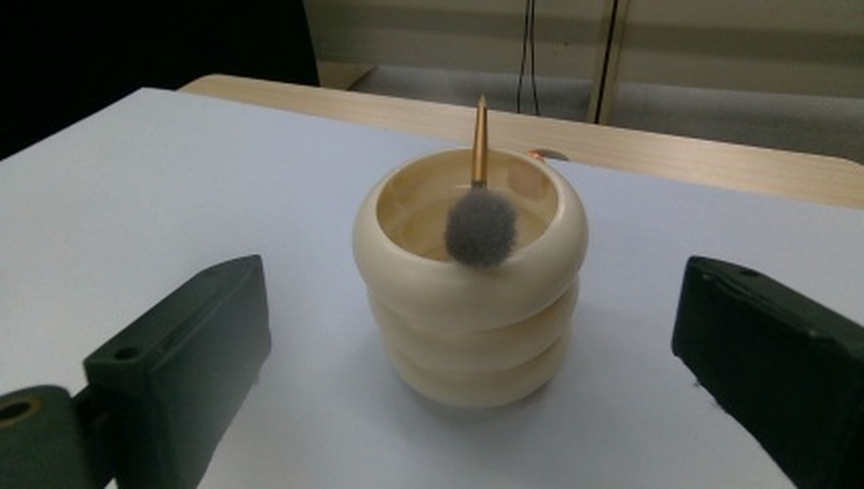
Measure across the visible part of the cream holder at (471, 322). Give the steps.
Actual size ≈ 9.8 cm
Edges: (356, 261), (577, 292)
Size in the image = √((577 − 356)² + (292 − 261)²) = 223 px
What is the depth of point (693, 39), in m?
1.22
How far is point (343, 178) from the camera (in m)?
0.39
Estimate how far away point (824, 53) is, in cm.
111.6
